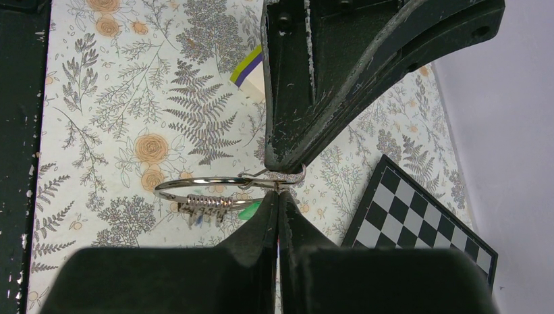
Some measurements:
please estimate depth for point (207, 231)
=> 0.369 meters
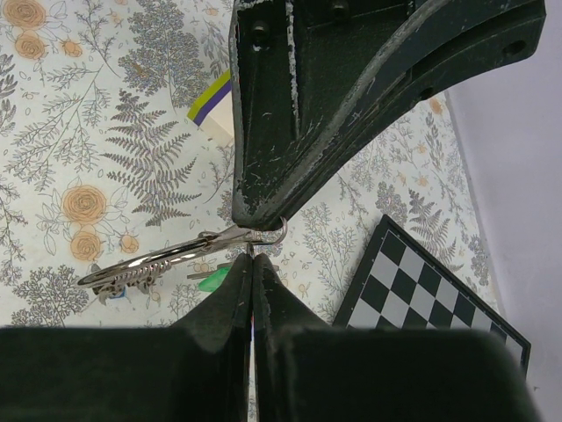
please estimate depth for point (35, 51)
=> 0.372 meters
